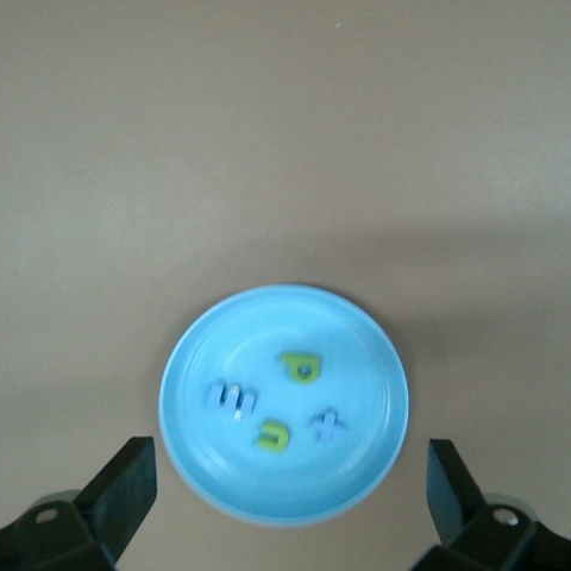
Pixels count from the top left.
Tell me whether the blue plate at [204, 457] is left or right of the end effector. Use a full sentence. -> Relative to my fingers, the blue plate at [204, 457] is on my left.
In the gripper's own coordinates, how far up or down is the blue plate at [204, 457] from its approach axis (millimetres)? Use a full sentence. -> In the gripper's frame, the vertical correction needed to align with the blue plate at [204, 457] is 99 mm down.
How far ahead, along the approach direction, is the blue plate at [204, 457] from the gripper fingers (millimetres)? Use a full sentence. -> Measured along the approach axis, the fingertips are short of the blue plate at [204, 457] by 219 mm.
